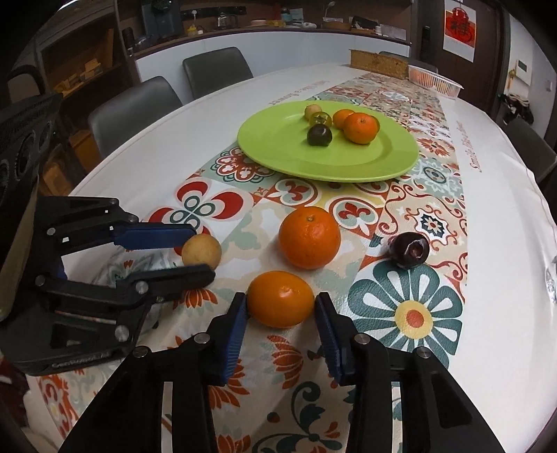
(1) Point to a smooth small orange, then give the depth in cm. Format: JSON
Solution: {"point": [280, 299], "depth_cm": 10.3}
(2) What distance separates the plate at (278, 153) from the camera? (Unit: cm) Format: JSON
Solution: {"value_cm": 21.3}
